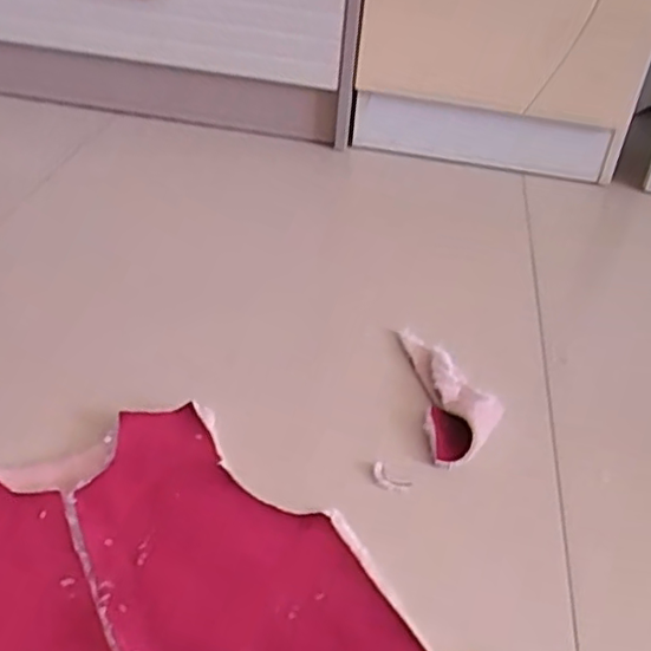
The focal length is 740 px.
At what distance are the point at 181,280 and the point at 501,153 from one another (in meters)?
0.536

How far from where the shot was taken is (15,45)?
3.114ft

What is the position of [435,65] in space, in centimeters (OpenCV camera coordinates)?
(18.6, -43.8, 125.3)

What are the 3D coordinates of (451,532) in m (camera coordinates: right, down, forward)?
(0.093, 0.152, 0.532)

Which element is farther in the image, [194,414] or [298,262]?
[298,262]

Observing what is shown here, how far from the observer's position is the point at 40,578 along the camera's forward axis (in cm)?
46.3

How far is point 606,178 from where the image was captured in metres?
0.969

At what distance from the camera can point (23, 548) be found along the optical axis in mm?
478

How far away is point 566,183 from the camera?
0.969m

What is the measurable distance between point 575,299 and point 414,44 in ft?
1.628

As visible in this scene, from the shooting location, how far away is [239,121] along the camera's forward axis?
1.025 meters

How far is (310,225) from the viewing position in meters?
1.108

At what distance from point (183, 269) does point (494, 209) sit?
0.491m

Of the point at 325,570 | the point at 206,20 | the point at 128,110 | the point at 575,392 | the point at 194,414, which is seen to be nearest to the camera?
the point at 325,570

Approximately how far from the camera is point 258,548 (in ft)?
1.607

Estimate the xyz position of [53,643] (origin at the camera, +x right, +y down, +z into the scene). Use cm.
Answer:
(-15.7, 18.4, 42.7)

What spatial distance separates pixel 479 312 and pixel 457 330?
48mm

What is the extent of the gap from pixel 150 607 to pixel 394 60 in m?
1.083

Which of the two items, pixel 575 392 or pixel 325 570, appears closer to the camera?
pixel 325 570

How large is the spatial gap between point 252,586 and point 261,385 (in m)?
0.758

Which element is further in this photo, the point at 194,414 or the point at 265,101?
the point at 265,101

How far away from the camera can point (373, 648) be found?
0.439 metres

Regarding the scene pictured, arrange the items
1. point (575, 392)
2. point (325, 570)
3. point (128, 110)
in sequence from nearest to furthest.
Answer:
point (325, 570) → point (128, 110) → point (575, 392)
